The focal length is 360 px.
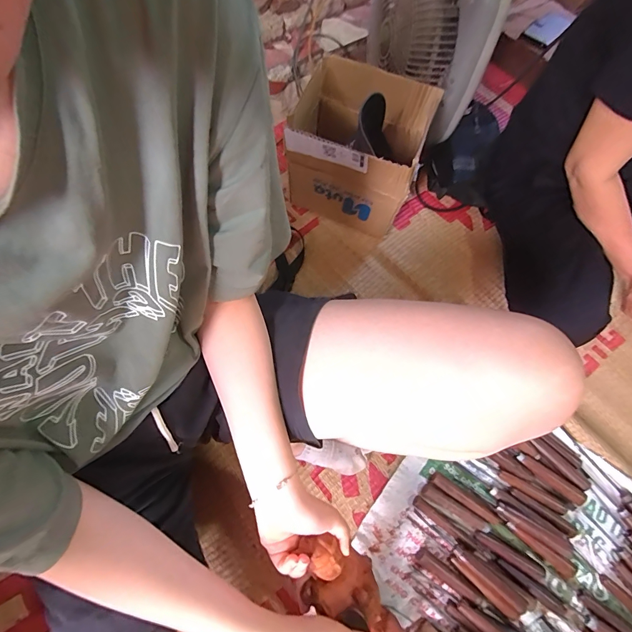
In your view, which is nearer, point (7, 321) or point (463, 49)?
point (7, 321)

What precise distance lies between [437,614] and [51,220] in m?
0.664

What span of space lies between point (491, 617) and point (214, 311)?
1.900ft

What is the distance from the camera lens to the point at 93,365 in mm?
286

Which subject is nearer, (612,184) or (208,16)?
(208,16)

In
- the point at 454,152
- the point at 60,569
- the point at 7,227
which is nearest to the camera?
the point at 7,227

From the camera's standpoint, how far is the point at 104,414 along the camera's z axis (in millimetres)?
320

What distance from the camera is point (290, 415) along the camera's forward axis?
38.7 cm

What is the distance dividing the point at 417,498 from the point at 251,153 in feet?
1.854

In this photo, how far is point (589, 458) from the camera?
0.638 metres

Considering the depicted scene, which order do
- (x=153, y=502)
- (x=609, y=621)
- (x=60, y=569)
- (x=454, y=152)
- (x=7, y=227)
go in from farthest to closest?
(x=454, y=152), (x=609, y=621), (x=153, y=502), (x=60, y=569), (x=7, y=227)

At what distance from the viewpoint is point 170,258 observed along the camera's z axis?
258mm

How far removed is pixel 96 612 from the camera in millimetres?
352

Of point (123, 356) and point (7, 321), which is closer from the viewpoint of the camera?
point (7, 321)

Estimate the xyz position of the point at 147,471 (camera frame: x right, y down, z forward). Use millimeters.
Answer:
(-179, 164, 379)

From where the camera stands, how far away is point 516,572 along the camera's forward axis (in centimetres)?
55.6

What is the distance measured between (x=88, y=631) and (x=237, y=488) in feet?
0.776

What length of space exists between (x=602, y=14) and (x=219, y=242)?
728mm

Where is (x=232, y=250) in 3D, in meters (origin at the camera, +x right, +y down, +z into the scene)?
(-0.072, -0.056, 0.305)

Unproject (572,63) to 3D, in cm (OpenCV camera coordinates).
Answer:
(43.0, -42.5, 62.5)

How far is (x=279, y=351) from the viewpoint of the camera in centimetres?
39.9

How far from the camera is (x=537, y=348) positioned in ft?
1.040

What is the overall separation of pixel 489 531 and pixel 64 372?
625 mm
